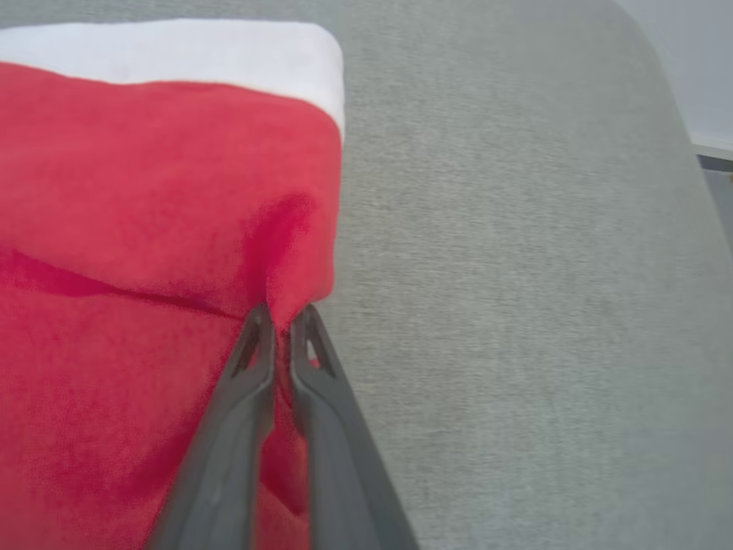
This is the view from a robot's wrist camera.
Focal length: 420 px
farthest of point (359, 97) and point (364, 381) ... Point (359, 97)
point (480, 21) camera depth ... 23.8 centimetres
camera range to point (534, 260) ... 19.4 centimetres
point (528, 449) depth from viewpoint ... 16.6 centimetres
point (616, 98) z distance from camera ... 25.8 centimetres
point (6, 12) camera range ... 14.7 centimetres
